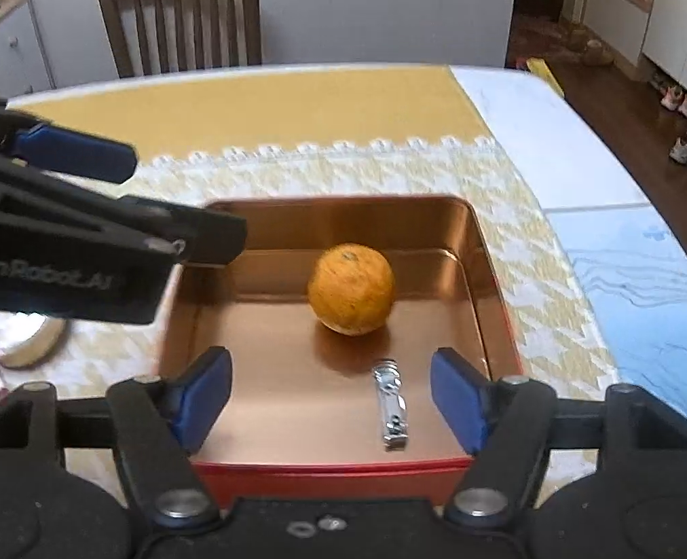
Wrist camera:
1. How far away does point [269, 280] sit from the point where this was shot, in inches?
Approximately 13.9 in.
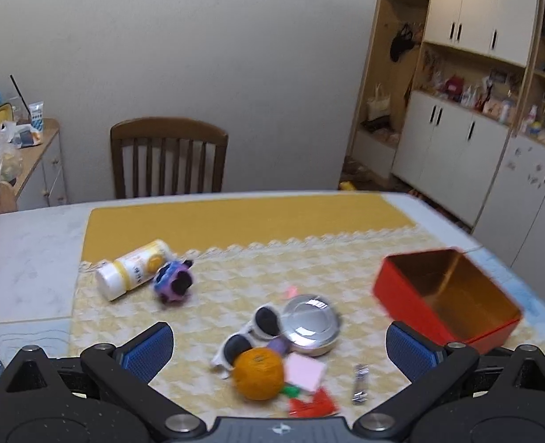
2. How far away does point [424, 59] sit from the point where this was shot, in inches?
Approximately 95.2 in.
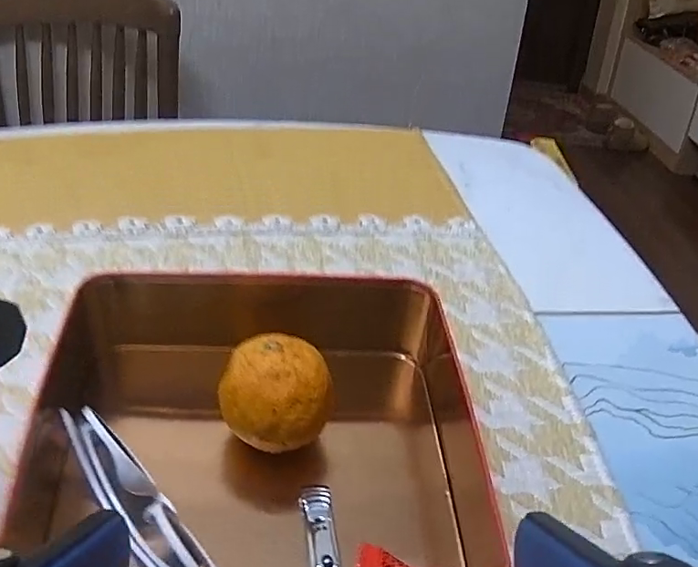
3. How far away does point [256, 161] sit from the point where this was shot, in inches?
Approximately 22.4 in.
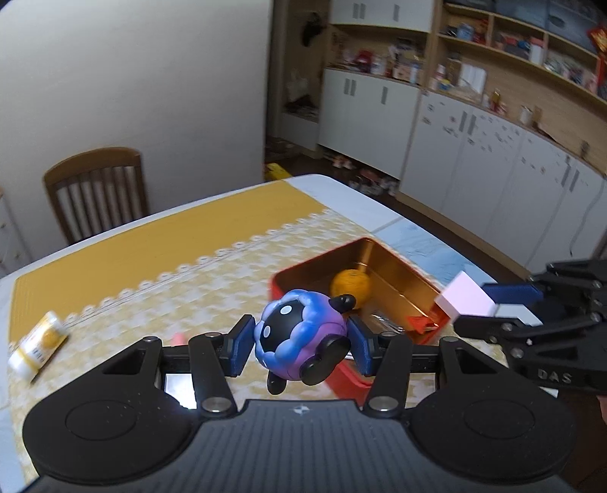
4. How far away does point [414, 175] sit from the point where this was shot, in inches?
Approximately 81.6 in.
